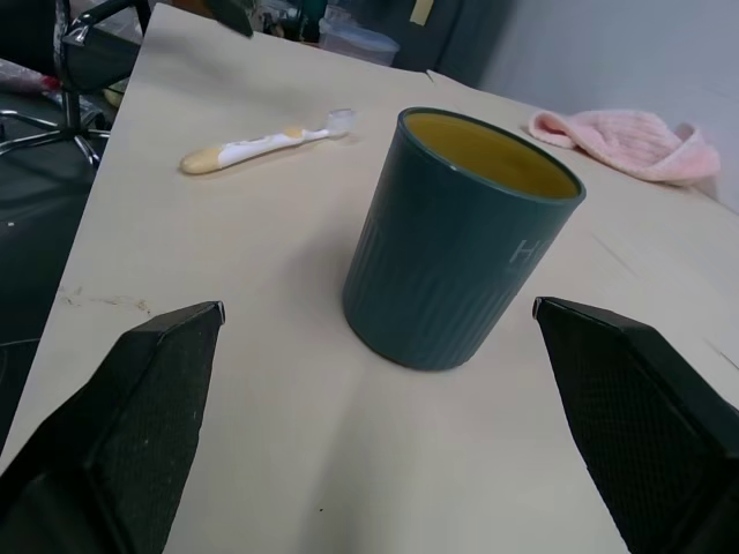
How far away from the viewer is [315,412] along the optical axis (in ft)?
0.603

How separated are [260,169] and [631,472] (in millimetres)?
305

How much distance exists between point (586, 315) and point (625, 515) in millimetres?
33

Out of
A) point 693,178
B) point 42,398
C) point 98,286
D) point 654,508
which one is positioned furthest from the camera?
point 693,178

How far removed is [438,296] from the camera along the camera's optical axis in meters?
0.183

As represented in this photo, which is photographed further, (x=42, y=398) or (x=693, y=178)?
(x=693, y=178)

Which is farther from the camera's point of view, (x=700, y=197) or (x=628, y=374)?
(x=700, y=197)

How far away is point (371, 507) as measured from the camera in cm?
15.8

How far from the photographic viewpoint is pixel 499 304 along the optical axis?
191 mm

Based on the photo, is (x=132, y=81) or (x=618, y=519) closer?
(x=618, y=519)

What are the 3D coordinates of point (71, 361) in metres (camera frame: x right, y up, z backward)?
(-0.107, -0.032, -0.166)

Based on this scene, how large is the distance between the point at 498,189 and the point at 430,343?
0.252 ft

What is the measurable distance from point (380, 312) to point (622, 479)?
13.6cm

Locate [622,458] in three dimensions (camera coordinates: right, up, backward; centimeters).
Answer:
(4.1, -2.9, -7.1)

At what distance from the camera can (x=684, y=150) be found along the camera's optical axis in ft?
2.187

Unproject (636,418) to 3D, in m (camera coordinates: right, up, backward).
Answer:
(0.041, -0.022, -0.068)

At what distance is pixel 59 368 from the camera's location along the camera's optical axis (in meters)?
0.162

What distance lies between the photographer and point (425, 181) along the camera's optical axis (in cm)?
16.4

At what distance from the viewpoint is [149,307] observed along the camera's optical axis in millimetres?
199

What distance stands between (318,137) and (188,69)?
17.3 cm

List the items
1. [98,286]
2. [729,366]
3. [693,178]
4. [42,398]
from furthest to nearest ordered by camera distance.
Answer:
[693,178], [729,366], [98,286], [42,398]

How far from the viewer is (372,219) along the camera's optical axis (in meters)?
0.200

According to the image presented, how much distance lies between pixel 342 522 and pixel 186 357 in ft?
0.329
